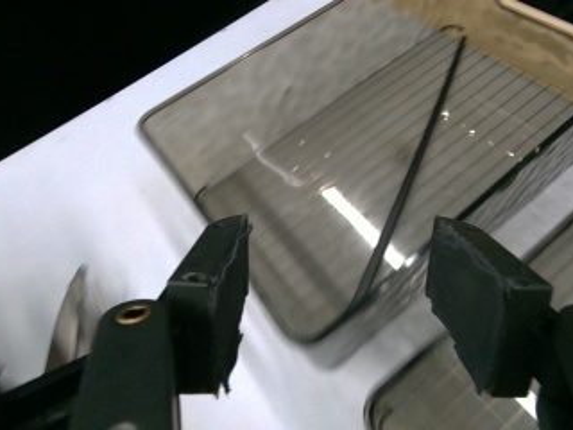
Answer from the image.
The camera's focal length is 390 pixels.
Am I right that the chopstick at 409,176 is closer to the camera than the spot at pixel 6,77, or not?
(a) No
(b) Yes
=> b
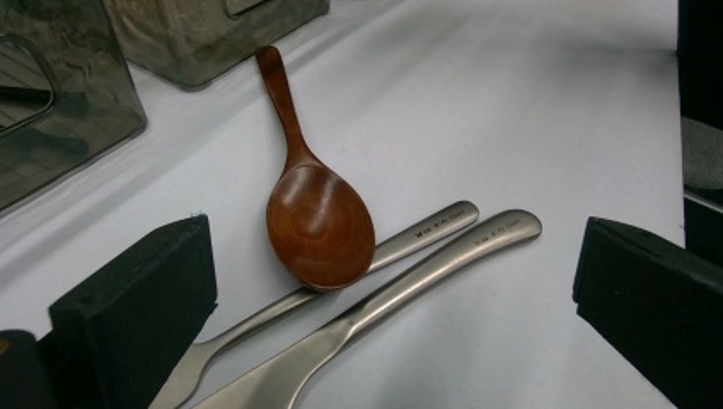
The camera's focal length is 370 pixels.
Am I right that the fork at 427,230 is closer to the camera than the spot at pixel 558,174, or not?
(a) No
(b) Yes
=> b
